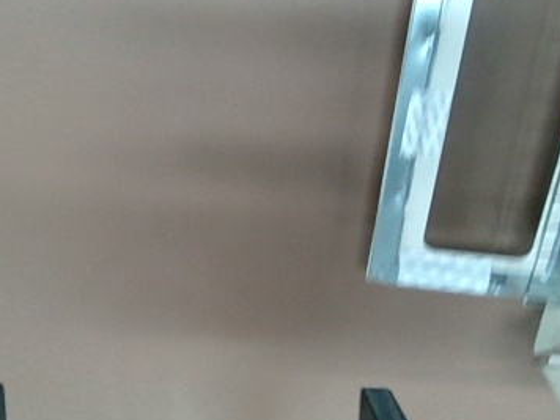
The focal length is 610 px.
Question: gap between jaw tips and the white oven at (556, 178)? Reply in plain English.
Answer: Straight-line range from the fingertips to the white oven at (556, 178): 0.414 metres.

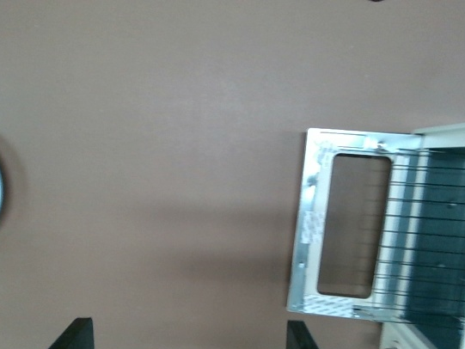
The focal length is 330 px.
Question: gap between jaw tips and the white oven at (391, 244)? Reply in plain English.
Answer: Straight-line range from the fingertips to the white oven at (391, 244): 0.446 metres.

